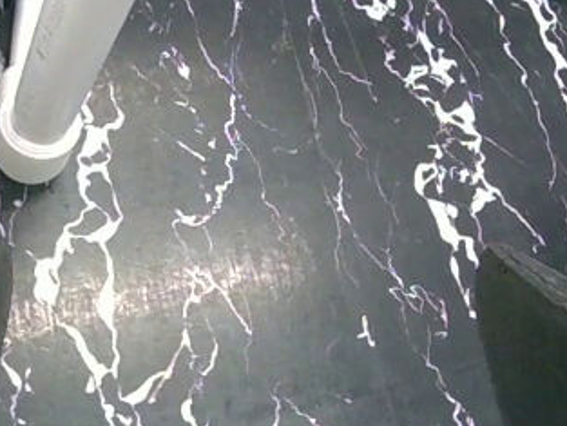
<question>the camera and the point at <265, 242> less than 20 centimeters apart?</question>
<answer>no</answer>
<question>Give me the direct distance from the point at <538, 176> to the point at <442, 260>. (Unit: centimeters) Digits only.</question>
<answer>9.5</answer>
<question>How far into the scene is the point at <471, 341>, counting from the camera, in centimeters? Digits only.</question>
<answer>42.7</answer>
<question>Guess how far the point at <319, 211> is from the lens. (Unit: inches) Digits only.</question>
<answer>16.3</answer>
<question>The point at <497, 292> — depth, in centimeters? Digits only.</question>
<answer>14.1</answer>
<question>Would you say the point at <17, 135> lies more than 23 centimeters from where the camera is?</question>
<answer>yes</answer>
